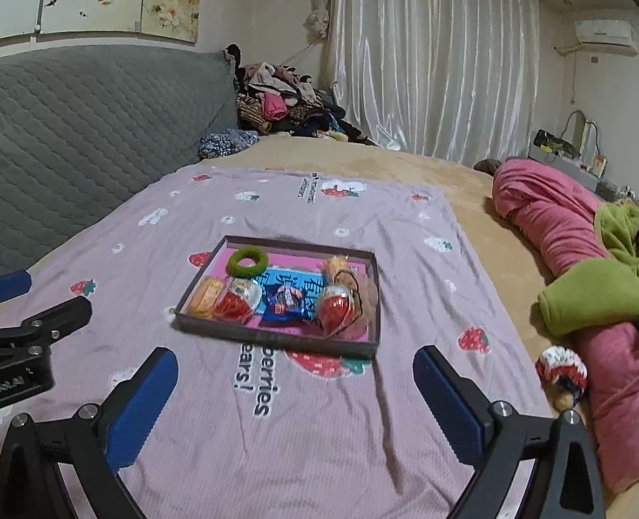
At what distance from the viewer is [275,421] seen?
0.937 feet

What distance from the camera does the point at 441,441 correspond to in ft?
0.867

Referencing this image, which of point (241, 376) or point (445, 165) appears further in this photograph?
point (445, 165)

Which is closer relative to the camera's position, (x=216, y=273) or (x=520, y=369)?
(x=520, y=369)

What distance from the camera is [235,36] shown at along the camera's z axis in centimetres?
181.2

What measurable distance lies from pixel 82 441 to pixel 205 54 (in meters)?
1.963

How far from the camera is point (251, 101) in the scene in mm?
1690

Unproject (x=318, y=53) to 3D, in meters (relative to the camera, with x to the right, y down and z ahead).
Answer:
(0.030, -1.943, 2.186)

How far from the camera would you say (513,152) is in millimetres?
2408

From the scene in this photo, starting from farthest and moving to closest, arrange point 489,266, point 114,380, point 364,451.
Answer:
point 489,266 → point 114,380 → point 364,451

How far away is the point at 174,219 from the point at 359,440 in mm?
637

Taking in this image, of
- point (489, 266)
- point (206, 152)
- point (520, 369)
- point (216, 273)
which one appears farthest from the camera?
point (206, 152)

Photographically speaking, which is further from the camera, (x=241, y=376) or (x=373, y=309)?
(x=373, y=309)

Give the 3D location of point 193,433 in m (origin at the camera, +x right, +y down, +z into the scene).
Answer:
(-0.139, 0.196, 0.255)

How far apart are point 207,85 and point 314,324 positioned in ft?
4.774

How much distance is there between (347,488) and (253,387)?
17.1 centimetres

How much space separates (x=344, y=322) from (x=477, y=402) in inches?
11.93

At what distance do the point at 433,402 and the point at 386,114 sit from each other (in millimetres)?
2653

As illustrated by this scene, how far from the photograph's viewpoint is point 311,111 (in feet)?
5.979

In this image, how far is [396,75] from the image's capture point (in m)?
2.109

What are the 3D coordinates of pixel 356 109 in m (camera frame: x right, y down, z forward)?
(0.356, -1.343, 2.307)

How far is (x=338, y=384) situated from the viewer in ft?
1.119

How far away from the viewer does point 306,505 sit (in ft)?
0.661
